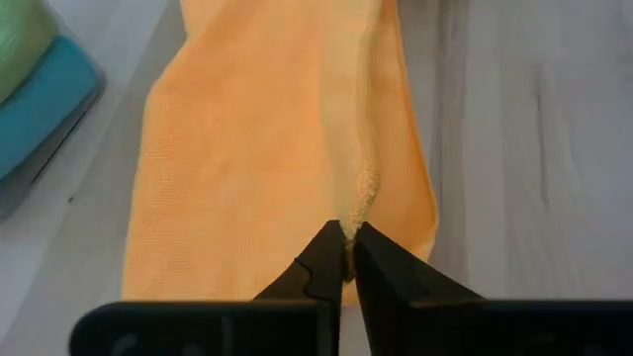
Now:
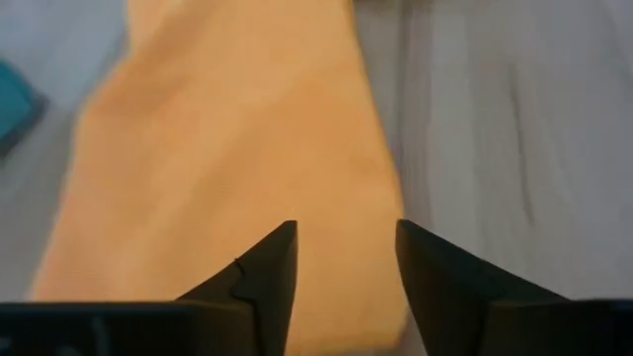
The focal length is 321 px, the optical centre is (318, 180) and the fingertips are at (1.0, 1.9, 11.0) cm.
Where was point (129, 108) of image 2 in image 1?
[187, 89]
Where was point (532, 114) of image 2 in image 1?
[553, 114]
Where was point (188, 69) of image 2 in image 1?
[240, 54]
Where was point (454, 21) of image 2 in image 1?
[488, 22]
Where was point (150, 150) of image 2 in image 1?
[211, 132]
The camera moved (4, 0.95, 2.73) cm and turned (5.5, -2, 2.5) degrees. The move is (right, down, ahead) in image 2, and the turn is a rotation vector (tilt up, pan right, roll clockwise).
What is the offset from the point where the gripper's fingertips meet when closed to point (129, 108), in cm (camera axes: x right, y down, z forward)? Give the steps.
Match in image 1: (187, 89)
Lens distortion: small
With the camera's turn undone = (187, 89) rotated by (-5.5, 2, -2.5) degrees = (199, 128)
Parallax in x = 199 - 129 = 70 px
Pixels from centre = 199 - 318 = -119 px
Depth = (focal length · move right - pixels from centre · move ahead) / parallax = (321 · 4 - (-119) · 2.73) / 70 = (1284 - (-324.87)) / 70 = 1608.87 / 70 = 23.0 cm
Right of the camera ≈ -13.8 cm
Down from the camera ≈ -5.2 cm
Offset = (right, down, depth) - fingertips = (-13.8, -5.2, 23.0) - (1.0, 1.9, 11.0) = (-14.8, -7.1, 12.0) cm
Is that point where the fingertips would close? no
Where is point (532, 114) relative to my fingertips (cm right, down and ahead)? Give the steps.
Match in image 1: (553, 114)
Lens distortion: small
With the camera's turn undone = (553, 114) rotated by (-5.5, 2, -2.5) degrees = (564, 134)
Parallax in x = 564 - 532 = 32 px
Pixels from centre = 564 - 318 = 246 px
Depth = (focal length · move right - pixels from centre · move ahead) / parallax = (321 · 4 - 246 · 2.73) / 32 = (1284 - 671.58) / 32 = 612.42 / 32 = 19.1 cm
Right of the camera ≈ 12.9 cm
Down from the camera ≈ -4.0 cm
Offset = (right, down, depth) - fingertips = (12.9, -4.0, 19.1) - (1.0, 1.9, 11.0) = (11.9, -5.9, 8.1) cm
Is that point where the fingertips would close? no
